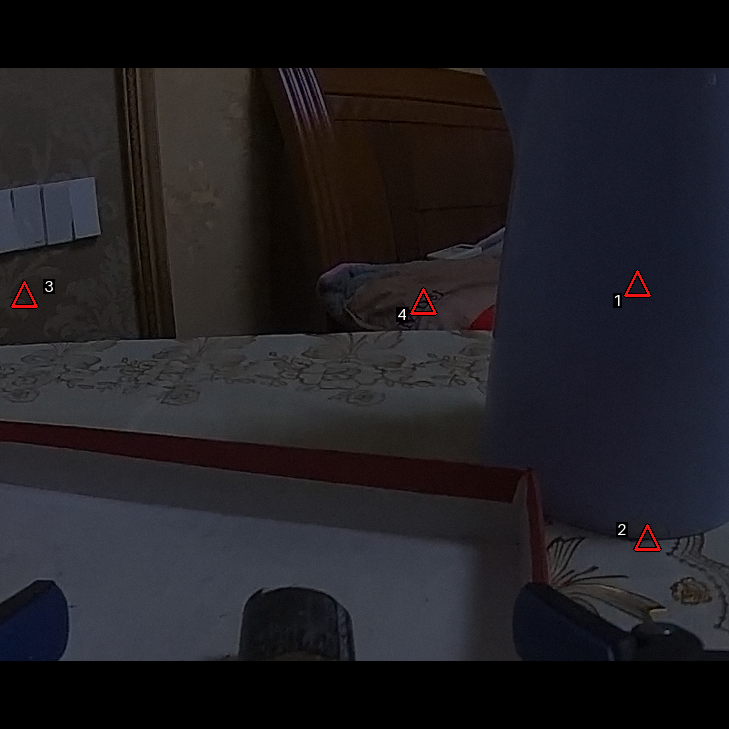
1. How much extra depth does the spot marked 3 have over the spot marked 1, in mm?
621
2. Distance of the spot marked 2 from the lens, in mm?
279
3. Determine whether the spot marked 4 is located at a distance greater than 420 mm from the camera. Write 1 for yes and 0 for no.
1
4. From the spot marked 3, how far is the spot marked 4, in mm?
585
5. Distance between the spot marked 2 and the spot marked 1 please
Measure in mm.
112
